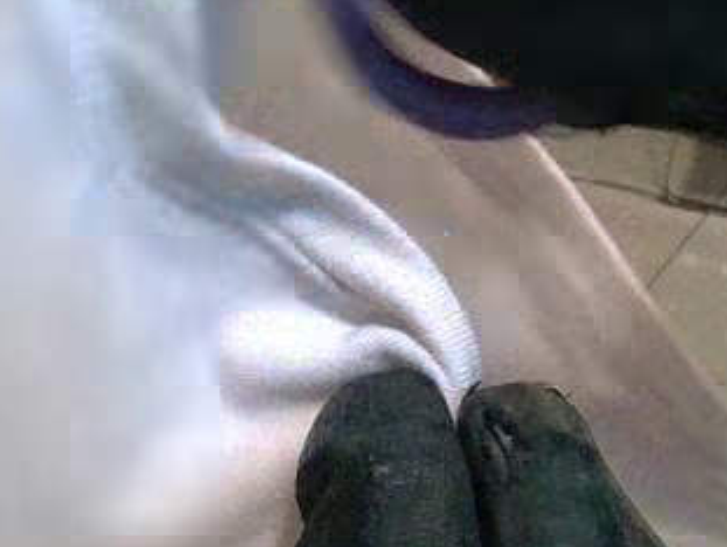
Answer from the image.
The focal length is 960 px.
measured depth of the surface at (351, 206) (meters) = 0.10
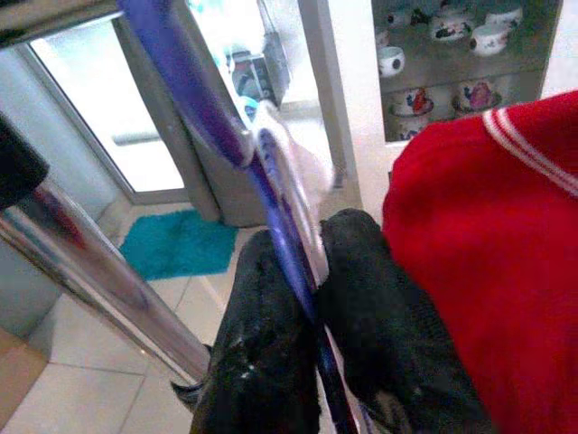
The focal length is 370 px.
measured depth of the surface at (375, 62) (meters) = 0.58
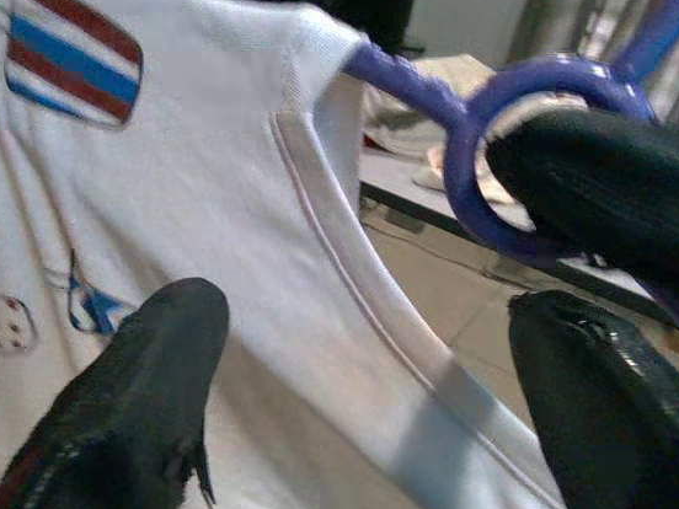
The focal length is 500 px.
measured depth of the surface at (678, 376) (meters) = 0.07
